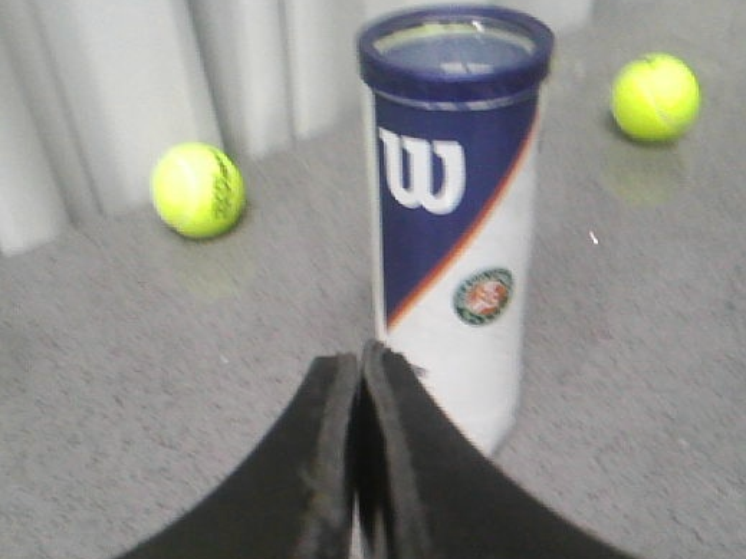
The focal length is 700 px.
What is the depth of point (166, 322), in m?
0.47
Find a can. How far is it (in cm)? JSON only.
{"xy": [453, 74], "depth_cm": 24.4}
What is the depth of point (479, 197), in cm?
27.0
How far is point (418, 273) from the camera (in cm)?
29.5
